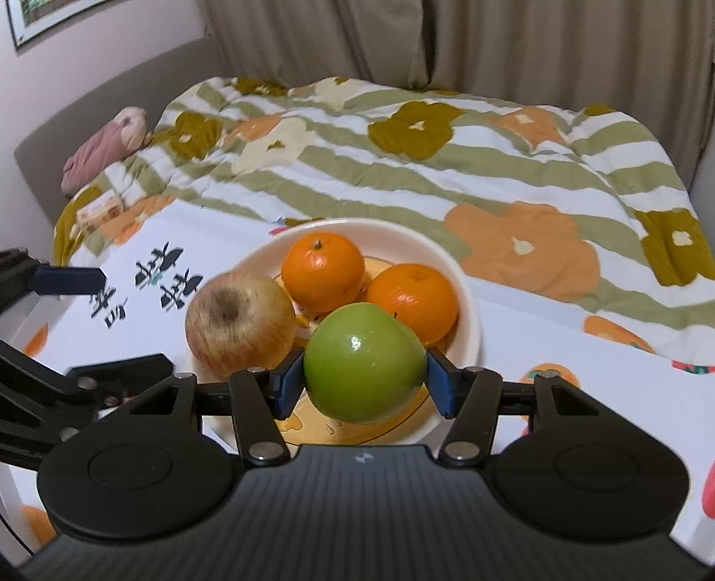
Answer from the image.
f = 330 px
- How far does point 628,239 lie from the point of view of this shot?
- 44.9 centimeters.
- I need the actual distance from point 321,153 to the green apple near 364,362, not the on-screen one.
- 75.7 centimeters.
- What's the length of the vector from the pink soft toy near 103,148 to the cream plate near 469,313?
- 122.3 centimeters.
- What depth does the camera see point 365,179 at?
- 71.8 centimeters.
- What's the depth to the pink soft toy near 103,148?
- 82.0 centimeters.
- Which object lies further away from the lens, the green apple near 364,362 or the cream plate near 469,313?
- The cream plate.
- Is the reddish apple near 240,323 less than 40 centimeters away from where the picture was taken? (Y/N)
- Y.
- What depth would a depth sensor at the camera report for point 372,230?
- 26.9 centimeters.
